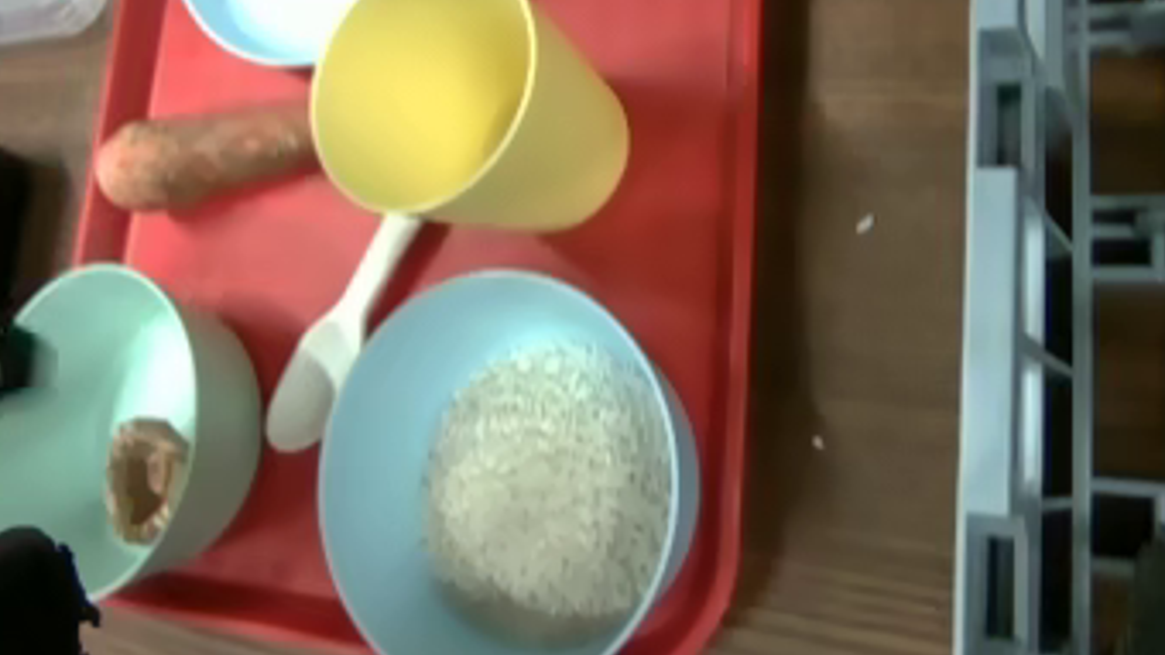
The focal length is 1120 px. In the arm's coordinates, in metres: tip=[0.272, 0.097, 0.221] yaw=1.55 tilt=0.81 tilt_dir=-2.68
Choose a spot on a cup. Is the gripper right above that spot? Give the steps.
Cup: pixel (464, 111)
Going straight down, the gripper lands at: (980, 524)
Gap right in the picture ≈ -0.144 m
Gap up in the picture ≈ 0.125 m
Picture right, in the arm's axes = (cos(yaw), sin(yaw)) = (cos(1.55), sin(1.55)) = (0.021, 1.000)
Picture up, in the arm's axes = (-sin(yaw), cos(yaw)) = (-1.000, 0.021)
Move = gap right × picture right + gap up × picture up = -0.144 × (0.021, 1.000) + 0.125 × (-1.000, 0.021) = (-0.128, -0.141) m
New position = tip + move = (0.272, 0.097) + (-0.128, -0.141) = (0.144, -0.044) m
Length of the move = √((-0.128)² + (-0.141)²) = 0.190 m
Lined up (within 0.02 m)? 0.190 ≥ 0.02, so no
